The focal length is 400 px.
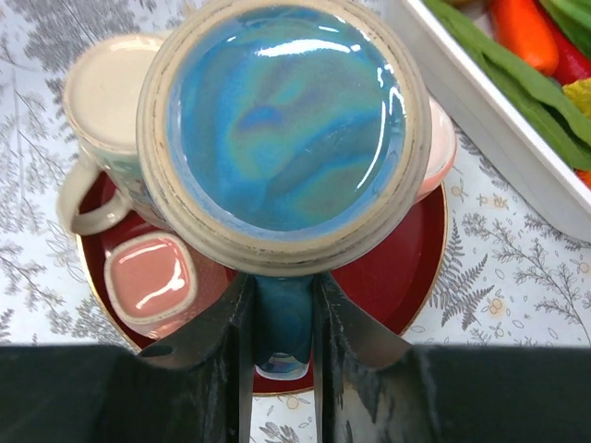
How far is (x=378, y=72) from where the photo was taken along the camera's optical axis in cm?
10.7

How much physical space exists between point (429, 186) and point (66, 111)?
22.6 centimetres

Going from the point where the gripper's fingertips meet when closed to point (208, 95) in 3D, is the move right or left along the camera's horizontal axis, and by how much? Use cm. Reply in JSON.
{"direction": "left", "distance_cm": 1.9}

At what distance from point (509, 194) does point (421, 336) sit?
0.159 meters

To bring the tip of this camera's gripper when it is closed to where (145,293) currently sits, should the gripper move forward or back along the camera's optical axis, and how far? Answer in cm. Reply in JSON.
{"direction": "forward", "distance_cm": 7.4}

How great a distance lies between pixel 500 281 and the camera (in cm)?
35.6

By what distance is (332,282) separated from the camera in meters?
0.123

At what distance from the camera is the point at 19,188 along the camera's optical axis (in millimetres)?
334

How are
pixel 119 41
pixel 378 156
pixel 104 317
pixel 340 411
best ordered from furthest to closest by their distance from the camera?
1. pixel 104 317
2. pixel 119 41
3. pixel 378 156
4. pixel 340 411

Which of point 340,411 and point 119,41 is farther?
point 119,41

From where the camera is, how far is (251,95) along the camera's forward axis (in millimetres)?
107

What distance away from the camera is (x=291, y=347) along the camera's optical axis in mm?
128

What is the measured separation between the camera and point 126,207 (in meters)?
0.309

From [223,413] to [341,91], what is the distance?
0.082m

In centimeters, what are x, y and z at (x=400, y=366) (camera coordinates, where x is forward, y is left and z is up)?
(4.1, -1.1, -1.5)

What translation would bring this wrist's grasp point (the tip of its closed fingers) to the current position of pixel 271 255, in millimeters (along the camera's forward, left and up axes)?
(-41, 2, 11)

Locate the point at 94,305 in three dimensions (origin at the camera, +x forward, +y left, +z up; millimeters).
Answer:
(318, 163, -68)

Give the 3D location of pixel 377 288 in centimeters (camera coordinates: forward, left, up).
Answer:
(34.0, -6.9, -5.7)

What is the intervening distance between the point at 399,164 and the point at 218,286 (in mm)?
183

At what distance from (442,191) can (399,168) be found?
253mm

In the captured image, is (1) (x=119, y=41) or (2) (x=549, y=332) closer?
(1) (x=119, y=41)

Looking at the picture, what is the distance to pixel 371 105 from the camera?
0.351ft

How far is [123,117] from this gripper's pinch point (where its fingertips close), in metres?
0.130

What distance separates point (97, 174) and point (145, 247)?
0.191ft

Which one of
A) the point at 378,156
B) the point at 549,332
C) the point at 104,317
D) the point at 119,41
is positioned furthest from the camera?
the point at 549,332

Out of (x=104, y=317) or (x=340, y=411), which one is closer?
(x=340, y=411)

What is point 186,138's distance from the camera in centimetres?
10.7
